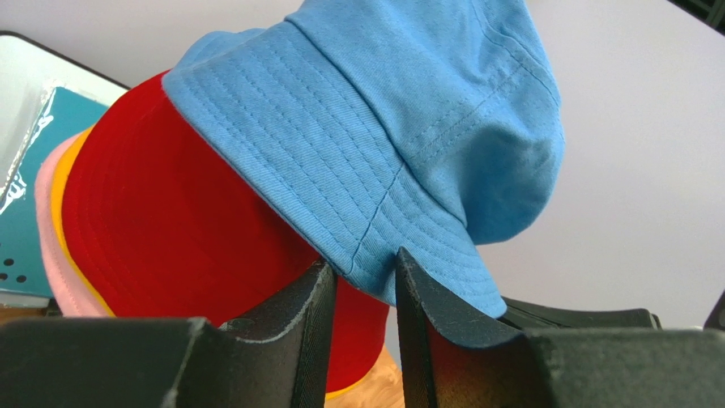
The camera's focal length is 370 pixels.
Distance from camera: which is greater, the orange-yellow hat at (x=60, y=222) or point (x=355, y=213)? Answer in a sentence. Between point (x=355, y=213) and the orange-yellow hat at (x=60, y=222), the one that lies farther from the camera is the orange-yellow hat at (x=60, y=222).
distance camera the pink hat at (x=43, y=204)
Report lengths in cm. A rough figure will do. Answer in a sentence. The camera is separated from the pink hat at (x=43, y=204) by 21 cm.
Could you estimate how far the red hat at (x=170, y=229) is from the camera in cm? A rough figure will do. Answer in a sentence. From where the picture was taken, the red hat at (x=170, y=229) is about 17 cm away.
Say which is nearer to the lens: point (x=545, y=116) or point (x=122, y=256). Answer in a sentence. From the camera's viewpoint, the closer of point (x=545, y=116) and point (x=122, y=256) is point (x=545, y=116).
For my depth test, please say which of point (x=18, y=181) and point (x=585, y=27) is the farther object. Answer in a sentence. Checking point (x=18, y=181) against point (x=585, y=27), the farther from the camera turns out to be point (x=585, y=27).
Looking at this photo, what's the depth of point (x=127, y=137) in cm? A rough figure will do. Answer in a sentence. The distance from the camera to point (x=127, y=137) comes out to 19 cm.
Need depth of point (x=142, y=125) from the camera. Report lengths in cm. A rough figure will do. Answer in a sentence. Point (x=142, y=125) lies at roughly 18 cm from the camera.
